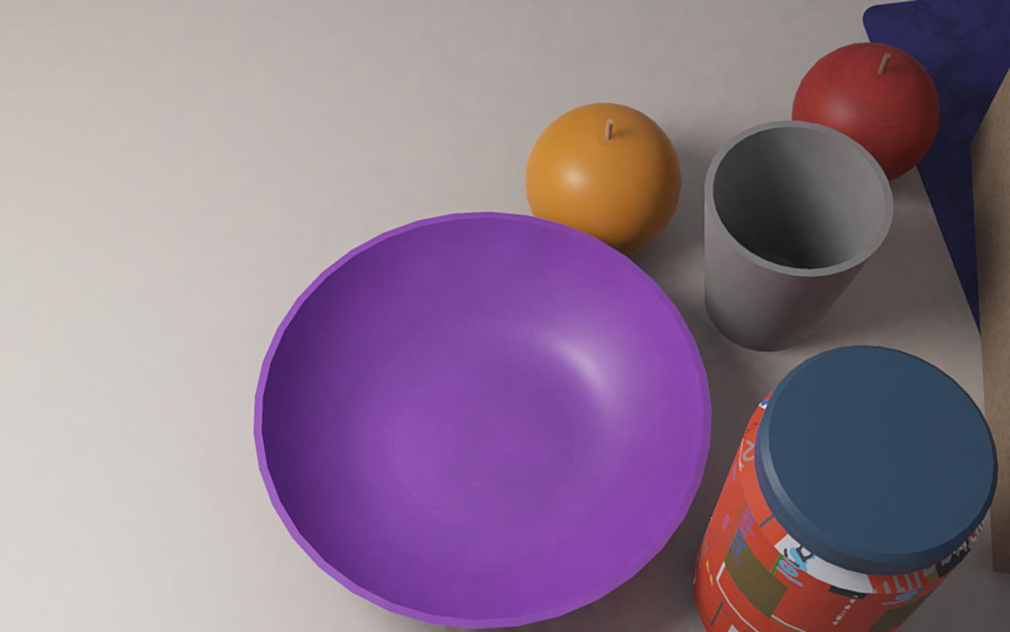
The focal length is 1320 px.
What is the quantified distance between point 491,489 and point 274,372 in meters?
0.094

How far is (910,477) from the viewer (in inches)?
14.55

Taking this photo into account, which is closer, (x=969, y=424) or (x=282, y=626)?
(x=969, y=424)

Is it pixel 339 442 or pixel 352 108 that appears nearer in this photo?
pixel 339 442

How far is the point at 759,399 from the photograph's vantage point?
20.98 inches

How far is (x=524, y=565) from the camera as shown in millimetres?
489

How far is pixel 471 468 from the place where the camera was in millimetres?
514

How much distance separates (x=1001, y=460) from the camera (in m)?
0.501

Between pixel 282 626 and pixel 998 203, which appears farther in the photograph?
pixel 998 203

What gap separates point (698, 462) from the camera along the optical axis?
475mm

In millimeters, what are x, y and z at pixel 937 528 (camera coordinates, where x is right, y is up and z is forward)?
(119, -58, 362)

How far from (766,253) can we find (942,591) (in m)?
0.155

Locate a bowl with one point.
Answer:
(482, 419)

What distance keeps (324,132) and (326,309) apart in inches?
4.52

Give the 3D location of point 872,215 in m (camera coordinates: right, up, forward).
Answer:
(0.138, 0.038, 0.497)

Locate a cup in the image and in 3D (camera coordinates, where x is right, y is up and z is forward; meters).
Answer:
[787,222], at (0.117, 0.039, 0.544)

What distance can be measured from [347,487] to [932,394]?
22.4 cm

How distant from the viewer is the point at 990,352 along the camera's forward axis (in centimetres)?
53.0

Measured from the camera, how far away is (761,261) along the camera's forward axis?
0.473 metres
